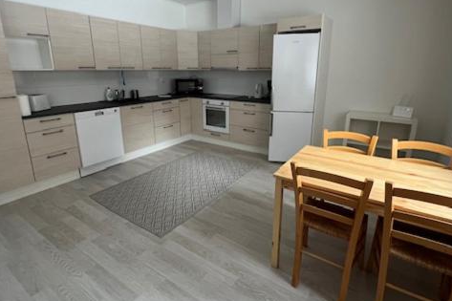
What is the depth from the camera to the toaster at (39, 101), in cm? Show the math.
Opposite edges: (29, 103), (50, 103)
Actual size parallel to the image plane ≈ 25.6 cm
Size in the image = 50 − 29 = 21 px
Focal length ≈ 230 px
Distance = focal length × actual size ÷ size in the image = 230 × 25.6 ÷ 21 = 280.4 cm
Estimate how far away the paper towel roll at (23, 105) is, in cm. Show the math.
Opposite edges: (22, 94), (27, 116)
Actual size parallel to the image plane ≈ 25.5 cm
Size in the image = √((27 − 22)² + (116 − 94)²) = 23 px
Distance = focal length × actual size ÷ size in the image = 230 × 25.5 ÷ 23 = 255.0 cm
